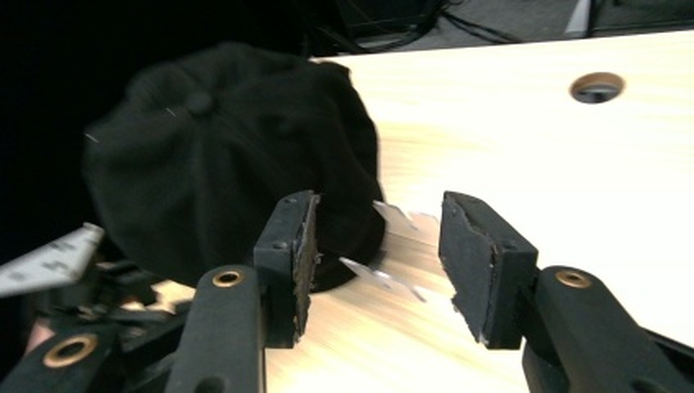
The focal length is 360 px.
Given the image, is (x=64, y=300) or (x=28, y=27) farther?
(x=28, y=27)

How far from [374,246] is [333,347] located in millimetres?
110

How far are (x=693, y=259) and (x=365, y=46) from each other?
5.202 feet

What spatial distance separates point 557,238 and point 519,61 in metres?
0.255

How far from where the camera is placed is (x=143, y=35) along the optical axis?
1.090 meters

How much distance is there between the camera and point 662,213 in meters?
0.292

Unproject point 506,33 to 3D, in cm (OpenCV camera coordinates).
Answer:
(61.1, -62.0, 134.9)

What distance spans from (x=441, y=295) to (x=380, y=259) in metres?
0.077

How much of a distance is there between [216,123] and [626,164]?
0.356m

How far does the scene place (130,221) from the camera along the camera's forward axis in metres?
0.227

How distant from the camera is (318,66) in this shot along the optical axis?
10.80 inches

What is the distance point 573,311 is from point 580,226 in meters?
0.305

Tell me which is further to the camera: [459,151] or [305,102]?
[459,151]

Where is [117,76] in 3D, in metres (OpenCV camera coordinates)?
(-0.688, -0.360, 1.060)

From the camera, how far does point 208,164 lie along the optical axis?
224 millimetres

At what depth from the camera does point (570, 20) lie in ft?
4.122

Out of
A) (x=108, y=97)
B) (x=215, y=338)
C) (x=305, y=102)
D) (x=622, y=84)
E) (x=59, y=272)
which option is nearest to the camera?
(x=215, y=338)

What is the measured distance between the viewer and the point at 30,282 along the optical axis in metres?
0.276

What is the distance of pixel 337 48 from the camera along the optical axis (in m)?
1.483

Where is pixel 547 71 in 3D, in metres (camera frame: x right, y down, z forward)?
(0.243, -0.151, 0.426)

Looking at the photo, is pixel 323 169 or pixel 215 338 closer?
pixel 215 338

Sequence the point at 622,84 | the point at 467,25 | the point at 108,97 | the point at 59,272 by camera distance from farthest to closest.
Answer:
1. the point at 467,25
2. the point at 108,97
3. the point at 622,84
4. the point at 59,272

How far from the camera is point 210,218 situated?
22.8 centimetres
